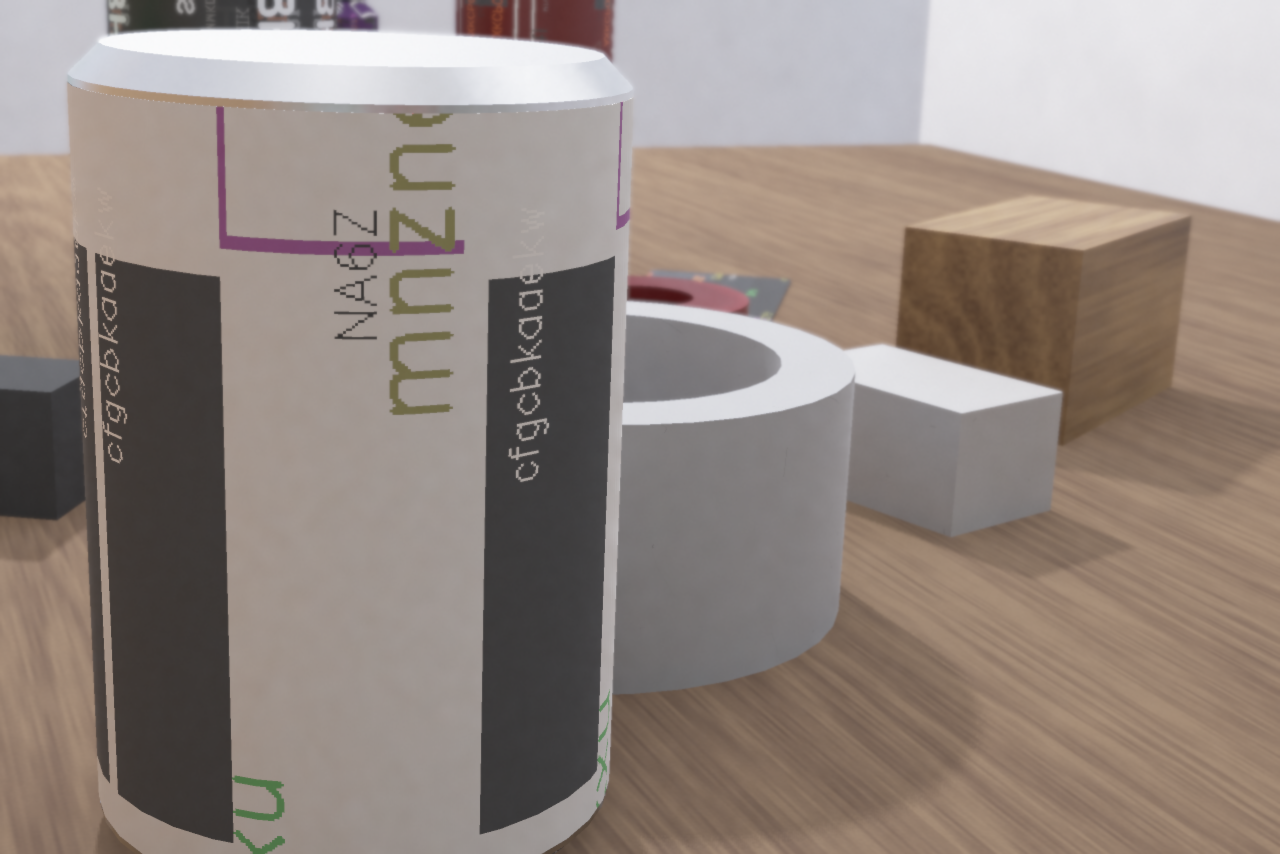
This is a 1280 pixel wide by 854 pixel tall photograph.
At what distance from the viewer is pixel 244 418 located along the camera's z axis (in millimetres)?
215

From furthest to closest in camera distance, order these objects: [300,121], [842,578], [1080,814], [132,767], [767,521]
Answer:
1. [842,578]
2. [767,521]
3. [1080,814]
4. [132,767]
5. [300,121]

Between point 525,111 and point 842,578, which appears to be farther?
point 842,578

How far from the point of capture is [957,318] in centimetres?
48.3

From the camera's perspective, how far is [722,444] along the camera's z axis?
0.992 ft

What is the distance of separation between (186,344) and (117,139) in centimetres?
2.6

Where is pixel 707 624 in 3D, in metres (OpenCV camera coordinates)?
(0.012, 0.034, 0.310)

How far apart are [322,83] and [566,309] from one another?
42 millimetres

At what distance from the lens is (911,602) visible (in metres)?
0.357

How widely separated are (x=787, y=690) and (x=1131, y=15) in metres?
0.764

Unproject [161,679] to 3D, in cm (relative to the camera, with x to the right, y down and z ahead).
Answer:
(-6.1, 3.2, 23.0)

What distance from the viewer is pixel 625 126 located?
233 millimetres

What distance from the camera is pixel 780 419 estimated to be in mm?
308

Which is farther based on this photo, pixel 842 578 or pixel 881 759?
pixel 842 578

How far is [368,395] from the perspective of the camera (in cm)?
21.4

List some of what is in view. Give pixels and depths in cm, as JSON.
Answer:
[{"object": "can", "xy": [350, 435], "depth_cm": 21.5}]

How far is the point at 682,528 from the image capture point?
303 mm

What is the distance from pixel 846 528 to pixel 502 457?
0.189 meters
